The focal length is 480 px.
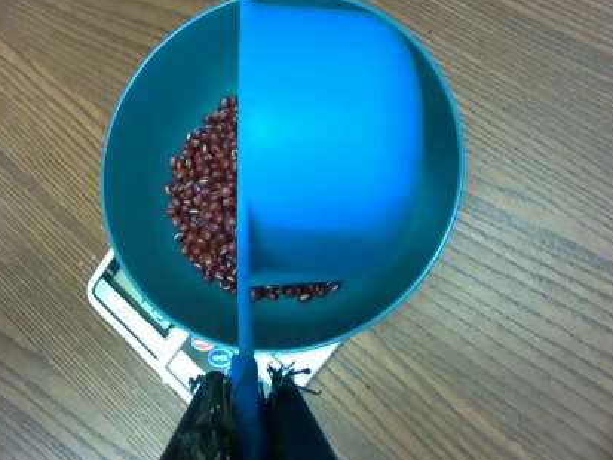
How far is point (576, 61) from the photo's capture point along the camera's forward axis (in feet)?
0.984

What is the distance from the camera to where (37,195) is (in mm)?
349

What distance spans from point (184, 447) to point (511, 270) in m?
0.265

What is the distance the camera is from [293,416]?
0.239 feet

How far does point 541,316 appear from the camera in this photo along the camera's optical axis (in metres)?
0.286

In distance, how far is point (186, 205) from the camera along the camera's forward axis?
266 mm

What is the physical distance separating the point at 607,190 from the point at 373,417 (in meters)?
0.188

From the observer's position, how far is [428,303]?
296 mm

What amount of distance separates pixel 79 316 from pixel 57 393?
5.6cm

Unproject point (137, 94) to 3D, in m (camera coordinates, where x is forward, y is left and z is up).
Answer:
(0.237, 0.086, 0.069)

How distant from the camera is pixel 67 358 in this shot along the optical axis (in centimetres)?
32.9

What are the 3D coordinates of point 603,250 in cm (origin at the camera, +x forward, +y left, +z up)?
(28.5, -16.6, -1.1)

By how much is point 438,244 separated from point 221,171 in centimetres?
12.6

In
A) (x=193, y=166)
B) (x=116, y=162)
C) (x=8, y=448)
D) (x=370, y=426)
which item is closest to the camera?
(x=116, y=162)

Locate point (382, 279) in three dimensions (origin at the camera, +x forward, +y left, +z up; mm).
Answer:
(242, -37, -24)

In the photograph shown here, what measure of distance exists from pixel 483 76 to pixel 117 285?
0.270 meters

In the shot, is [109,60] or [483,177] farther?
[109,60]

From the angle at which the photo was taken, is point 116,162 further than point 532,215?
No

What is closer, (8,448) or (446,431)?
(446,431)

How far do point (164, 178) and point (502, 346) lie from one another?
216 millimetres

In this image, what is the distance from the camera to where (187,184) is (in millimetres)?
268

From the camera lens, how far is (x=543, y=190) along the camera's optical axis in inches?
11.56

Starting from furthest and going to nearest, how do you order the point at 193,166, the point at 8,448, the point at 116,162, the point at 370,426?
the point at 8,448, the point at 370,426, the point at 193,166, the point at 116,162
